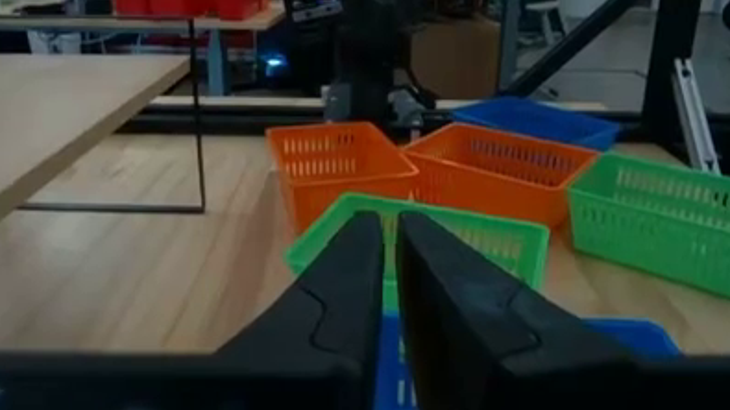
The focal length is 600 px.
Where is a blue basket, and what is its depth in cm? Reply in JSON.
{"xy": [516, 115], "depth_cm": 72.8}
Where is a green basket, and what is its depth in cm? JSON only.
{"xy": [677, 222], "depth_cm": 44.9}
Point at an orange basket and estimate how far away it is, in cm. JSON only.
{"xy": [335, 159], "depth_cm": 64.3}
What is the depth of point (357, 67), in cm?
75.4
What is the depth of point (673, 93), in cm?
74.6
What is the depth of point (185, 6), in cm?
229.0
